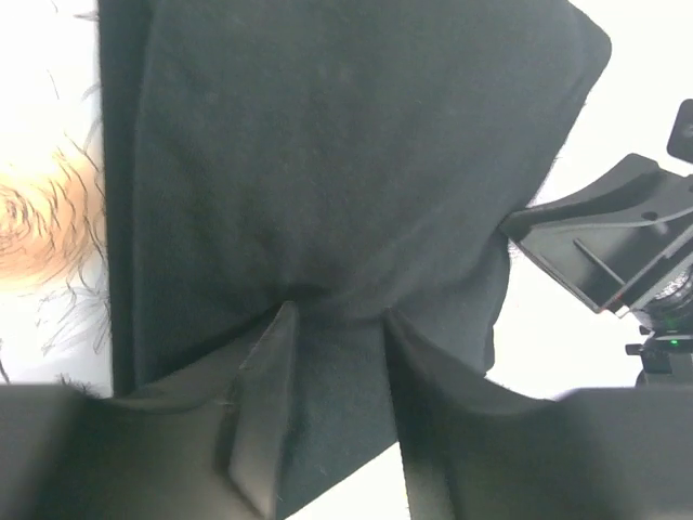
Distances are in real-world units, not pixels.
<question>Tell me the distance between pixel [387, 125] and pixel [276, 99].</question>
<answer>51 mm</answer>
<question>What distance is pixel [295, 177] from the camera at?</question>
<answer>139 mm</answer>
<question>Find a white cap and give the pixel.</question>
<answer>Can't see any white cap</answer>
